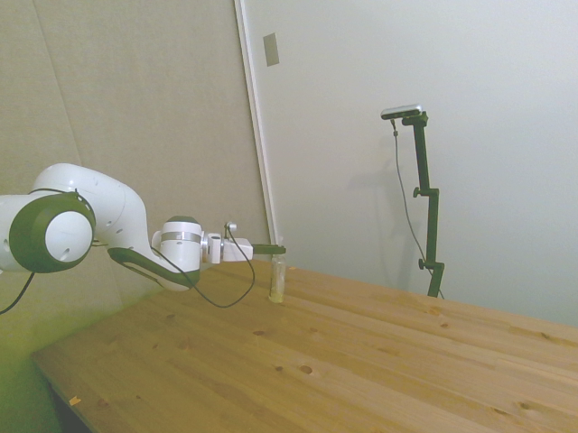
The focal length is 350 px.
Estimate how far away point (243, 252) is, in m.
0.89
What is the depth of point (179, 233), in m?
0.83
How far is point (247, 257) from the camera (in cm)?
89.6
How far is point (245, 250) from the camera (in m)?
0.89
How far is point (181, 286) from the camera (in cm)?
81.6
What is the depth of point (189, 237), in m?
0.84
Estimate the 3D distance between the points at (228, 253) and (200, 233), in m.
0.09
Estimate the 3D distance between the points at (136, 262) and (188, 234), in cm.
16.1
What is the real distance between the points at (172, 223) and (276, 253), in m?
0.30
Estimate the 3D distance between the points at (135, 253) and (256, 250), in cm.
35.2
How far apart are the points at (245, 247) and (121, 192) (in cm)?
34.0
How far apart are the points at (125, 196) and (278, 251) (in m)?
0.46
